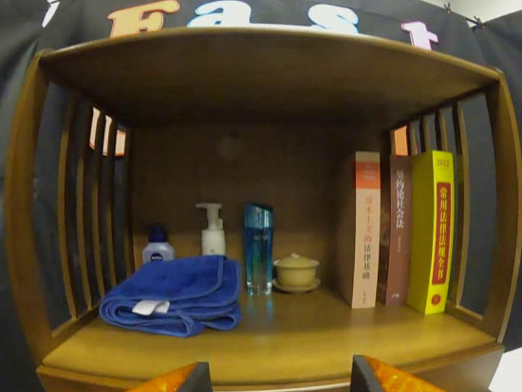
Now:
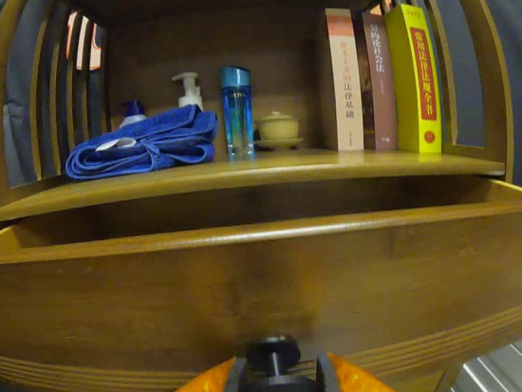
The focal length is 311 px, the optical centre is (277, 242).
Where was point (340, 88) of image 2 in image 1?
[360, 249]
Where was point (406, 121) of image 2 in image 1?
[417, 281]
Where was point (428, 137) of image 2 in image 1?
[434, 299]
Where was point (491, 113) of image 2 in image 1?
[496, 293]
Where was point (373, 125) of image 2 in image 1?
[386, 282]
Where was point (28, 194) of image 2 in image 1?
[67, 335]
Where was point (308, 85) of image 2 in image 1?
[328, 218]
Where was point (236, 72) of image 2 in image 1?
[260, 212]
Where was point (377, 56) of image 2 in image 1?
[399, 210]
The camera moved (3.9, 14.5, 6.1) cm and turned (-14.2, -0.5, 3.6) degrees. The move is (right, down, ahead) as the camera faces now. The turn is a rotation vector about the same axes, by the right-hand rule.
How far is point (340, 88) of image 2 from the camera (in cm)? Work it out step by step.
Match in image 1: (360, 249)
Lens distortion: too large to triangulate
Depth ≈ 39.6 cm
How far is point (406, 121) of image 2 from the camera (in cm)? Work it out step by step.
Match in image 1: (417, 281)
Lens distortion: too large to triangulate
Depth ≈ 39.5 cm
